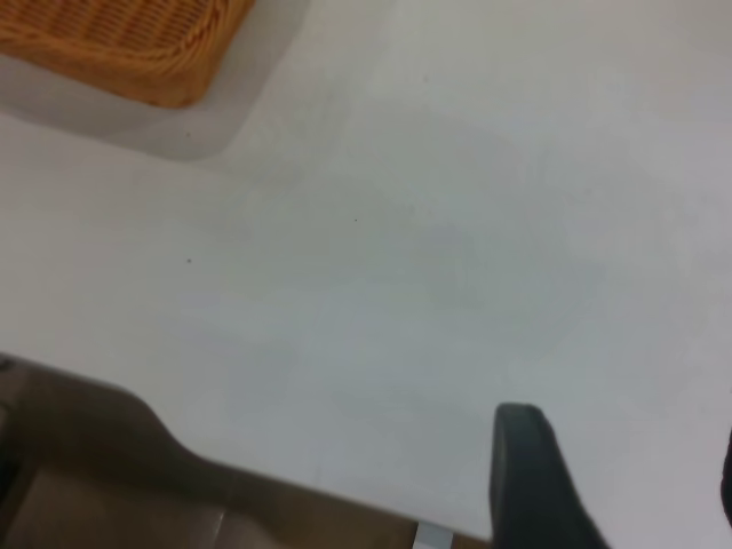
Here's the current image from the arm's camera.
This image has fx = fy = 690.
(1) What's the camera's distance to the surface at (675, 236), in centimeters?
Solution: 46.6 cm
(2) Between the surface at (577, 321) and the surface at (714, 136), how far is it, in centimeters?
Solution: 18.0 cm
(3) From this vantage point, how far off is the surface at (125, 157), in centimeters?
Solution: 45.7 cm
(4) How far back from the lens is the surface at (714, 136), in centimeters?
Solution: 49.6 cm
(5) what is distance of the surface at (577, 321) to the camera
Measure in centimeters.
Solution: 43.9 cm
(6) So how far is the surface at (334, 419) from the surface at (292, 184), in centimeters?
Solution: 15.6 cm
(7) Checking: how far is the surface at (658, 344) from my camera right now, in centimeters?
Solution: 43.8 cm
